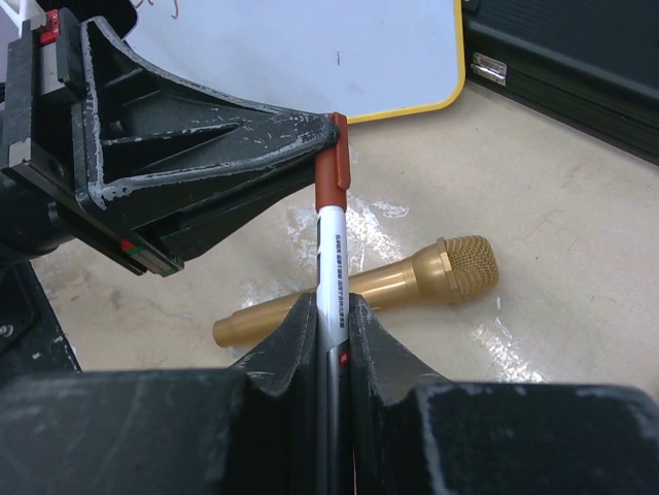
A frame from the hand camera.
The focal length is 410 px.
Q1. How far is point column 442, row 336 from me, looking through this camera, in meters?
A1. roughly 0.308 metres

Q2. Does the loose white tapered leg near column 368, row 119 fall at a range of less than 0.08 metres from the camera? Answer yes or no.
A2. not in the image

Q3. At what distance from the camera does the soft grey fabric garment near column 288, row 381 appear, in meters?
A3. not in view

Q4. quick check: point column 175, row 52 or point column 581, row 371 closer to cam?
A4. point column 581, row 371

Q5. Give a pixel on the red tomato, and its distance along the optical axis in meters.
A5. no red tomato in view

